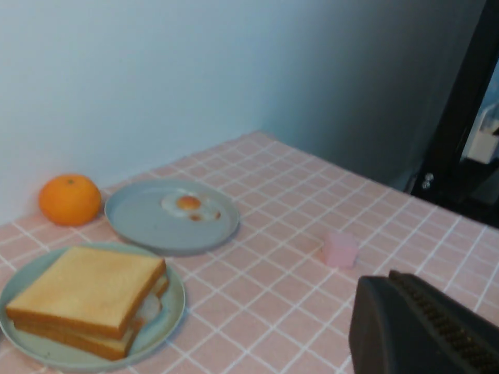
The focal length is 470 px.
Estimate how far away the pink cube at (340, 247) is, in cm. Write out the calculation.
True size ≈ 4.4 cm
Opposite edges: (338, 267), (342, 233)
Size in pixels = √((342 − 338)² + (267 − 233)²) = 34 px
Depth = focal length × true size / size in pixels = 470 × 4.4 / 34 = 60.8 cm
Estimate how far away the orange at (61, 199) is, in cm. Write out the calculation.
True size ≈ 8.0 cm
Opposite edges: (38, 199), (101, 199)
Size in pixels = 101 − 38 = 63 px
Depth = focal length × true size / size in pixels = 470 × 8.0 / 63 = 59.7 cm
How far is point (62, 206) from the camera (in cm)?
60.8
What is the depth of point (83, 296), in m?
0.45
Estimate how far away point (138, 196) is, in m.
0.70
